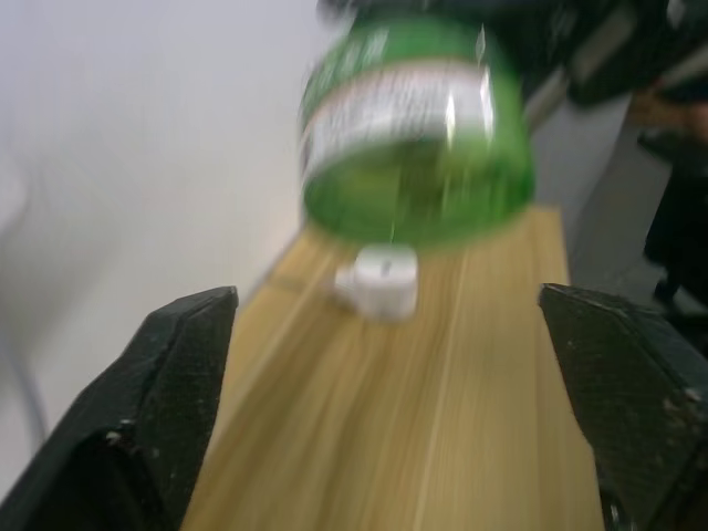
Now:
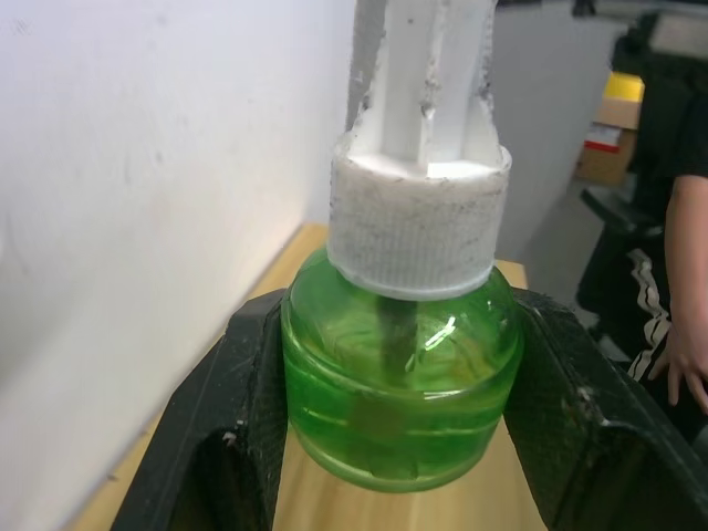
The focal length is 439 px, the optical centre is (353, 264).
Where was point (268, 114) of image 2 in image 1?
[267, 79]
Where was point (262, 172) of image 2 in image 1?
[268, 137]
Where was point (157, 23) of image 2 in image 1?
out of view
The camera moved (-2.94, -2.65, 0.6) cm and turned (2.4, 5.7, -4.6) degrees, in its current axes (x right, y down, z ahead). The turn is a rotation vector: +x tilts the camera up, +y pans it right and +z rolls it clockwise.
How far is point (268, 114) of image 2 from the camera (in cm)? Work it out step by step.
Match in image 1: (267, 79)
Lens distortion: small
Corrected for the turn = (267, 79) rotated by (-2.4, -5.7, 4.6) degrees = (237, 88)
Disparity in x = 237 - 268 = -31 px
Pixels from centre = 237 - 353 = -116 px
Depth = (focal length * move right - pixels from centre * move ahead) / disparity = (439 * (-2.94) - (-116) * 0.6) / (-31) = (-1290.66 - (-69.6)) / (-31) = -1221.06 / (-31) = 39.4 cm
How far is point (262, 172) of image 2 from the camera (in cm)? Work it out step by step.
Match in image 1: (268, 137)
Lens distortion: small
Corrected for the turn = (268, 137) rotated by (-2.4, -5.7, 4.6) degrees = (233, 146)
Disparity in x = 233 - 262 = -29 px
Pixels from centre = 233 - 353 = -120 px
Depth = (focal length * move right - pixels from centre * move ahead) / disparity = (439 * (-2.94) - (-120) * 0.6) / (-29) = (-1290.66 - (-72)) / (-29) = -1218.66 / (-29) = 42.0 cm
